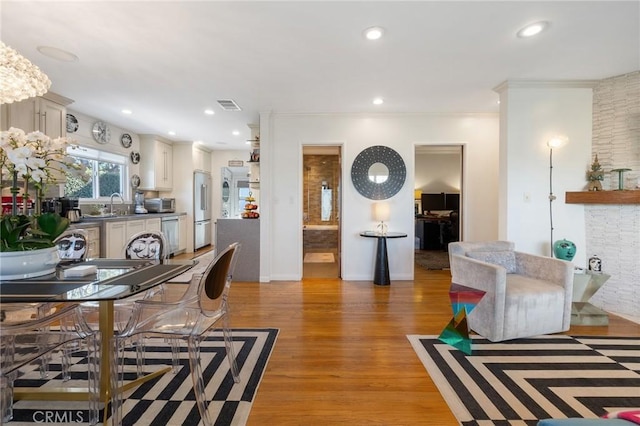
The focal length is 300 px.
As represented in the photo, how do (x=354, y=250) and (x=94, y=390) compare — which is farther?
(x=354, y=250)

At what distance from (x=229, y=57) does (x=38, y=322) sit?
2.52 meters

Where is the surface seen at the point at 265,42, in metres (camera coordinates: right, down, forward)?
(-0.47, -1.48, 2.63)

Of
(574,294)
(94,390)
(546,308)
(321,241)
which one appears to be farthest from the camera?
(321,241)

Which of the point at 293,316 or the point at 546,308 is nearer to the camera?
the point at 546,308

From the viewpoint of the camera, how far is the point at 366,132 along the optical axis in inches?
185

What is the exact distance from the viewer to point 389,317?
317 cm

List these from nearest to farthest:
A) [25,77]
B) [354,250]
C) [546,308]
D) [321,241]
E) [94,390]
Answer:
[94,390] < [25,77] < [546,308] < [354,250] < [321,241]

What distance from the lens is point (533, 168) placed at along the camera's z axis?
11.6ft

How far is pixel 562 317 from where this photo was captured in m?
2.68

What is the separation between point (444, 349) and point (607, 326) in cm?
182

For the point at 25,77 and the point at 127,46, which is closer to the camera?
the point at 25,77

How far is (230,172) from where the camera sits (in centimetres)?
845

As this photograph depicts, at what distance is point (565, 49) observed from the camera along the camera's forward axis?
9.07 ft

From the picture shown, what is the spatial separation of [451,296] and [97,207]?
5781 millimetres

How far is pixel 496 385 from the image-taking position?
1971 millimetres

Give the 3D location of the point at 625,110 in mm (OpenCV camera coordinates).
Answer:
(3355, -1125, 3342)

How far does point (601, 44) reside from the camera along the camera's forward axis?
2.68 m

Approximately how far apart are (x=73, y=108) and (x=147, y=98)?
146 cm

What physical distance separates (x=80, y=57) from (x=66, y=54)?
10cm

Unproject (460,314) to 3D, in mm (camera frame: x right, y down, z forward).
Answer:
(1153, 833, 2498)

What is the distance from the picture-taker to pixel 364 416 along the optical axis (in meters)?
1.70

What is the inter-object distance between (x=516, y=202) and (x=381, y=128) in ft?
6.94
